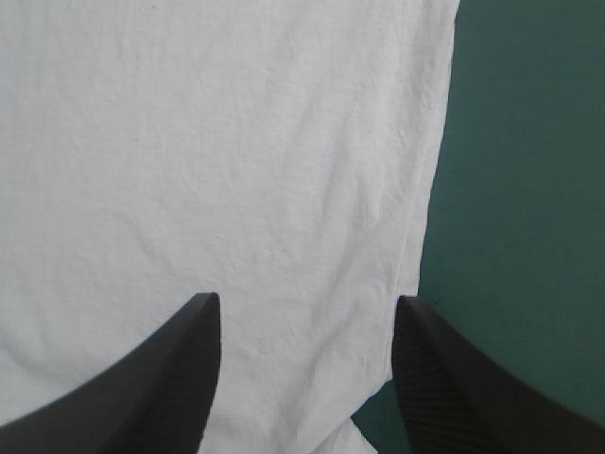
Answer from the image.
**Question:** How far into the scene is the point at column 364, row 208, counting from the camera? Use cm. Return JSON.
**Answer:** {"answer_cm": 29.4}

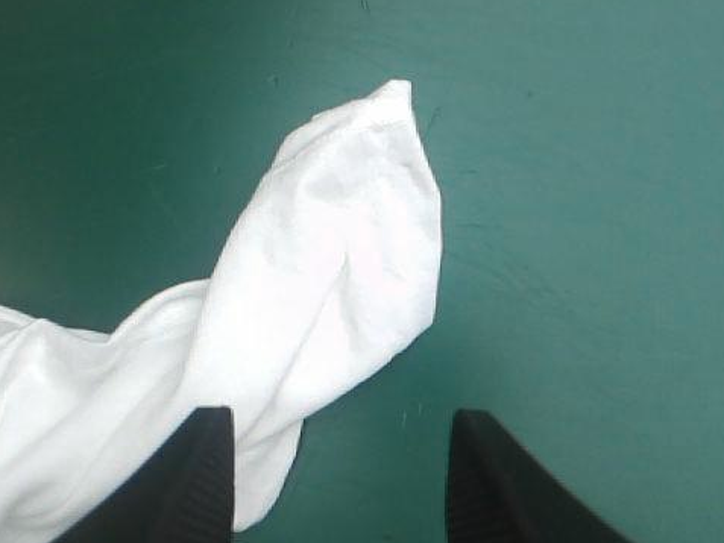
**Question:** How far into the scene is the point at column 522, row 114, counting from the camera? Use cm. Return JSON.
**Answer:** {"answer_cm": 29.4}

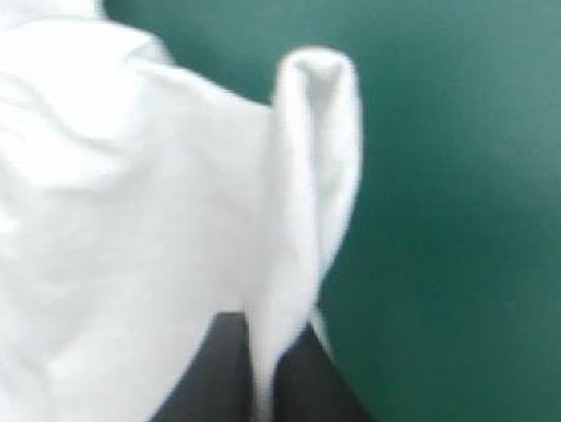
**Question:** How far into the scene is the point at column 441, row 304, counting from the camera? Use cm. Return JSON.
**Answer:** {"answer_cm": 17.9}

